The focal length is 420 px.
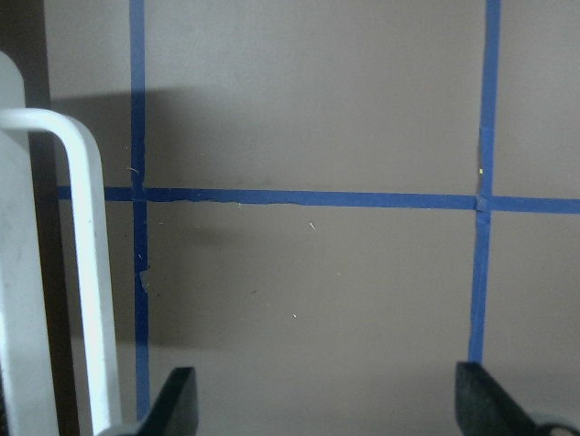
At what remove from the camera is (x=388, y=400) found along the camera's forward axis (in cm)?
30.3

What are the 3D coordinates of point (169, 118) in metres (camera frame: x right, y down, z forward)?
(-0.083, -0.069, 0.294)

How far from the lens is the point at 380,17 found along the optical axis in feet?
0.91

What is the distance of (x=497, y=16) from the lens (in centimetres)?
27.3

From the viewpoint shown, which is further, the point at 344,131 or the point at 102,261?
the point at 344,131

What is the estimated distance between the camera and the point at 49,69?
11.64 inches

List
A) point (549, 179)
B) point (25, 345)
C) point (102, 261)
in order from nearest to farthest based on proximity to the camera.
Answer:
point (102, 261)
point (25, 345)
point (549, 179)

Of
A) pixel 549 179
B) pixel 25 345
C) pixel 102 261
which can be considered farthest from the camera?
pixel 549 179

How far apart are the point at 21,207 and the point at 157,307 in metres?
0.13

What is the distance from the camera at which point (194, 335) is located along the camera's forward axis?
1.006 feet

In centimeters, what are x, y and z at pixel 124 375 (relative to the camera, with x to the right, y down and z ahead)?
(-12.2, 11.6, 31.2)

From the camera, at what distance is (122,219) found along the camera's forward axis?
0.30 metres

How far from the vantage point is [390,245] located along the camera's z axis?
0.29 m

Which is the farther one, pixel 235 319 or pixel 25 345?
pixel 235 319

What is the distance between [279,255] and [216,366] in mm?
93

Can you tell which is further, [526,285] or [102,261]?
[526,285]

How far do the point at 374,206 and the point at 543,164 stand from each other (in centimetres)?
11.6

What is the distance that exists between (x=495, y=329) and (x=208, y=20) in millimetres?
289

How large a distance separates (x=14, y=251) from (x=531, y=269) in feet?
1.01

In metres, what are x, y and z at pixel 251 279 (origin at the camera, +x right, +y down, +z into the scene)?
(-0.027, 0.043, 0.300)

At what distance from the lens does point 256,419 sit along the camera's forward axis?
30.9 centimetres

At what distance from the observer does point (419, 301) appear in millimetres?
295

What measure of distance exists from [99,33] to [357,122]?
188 mm
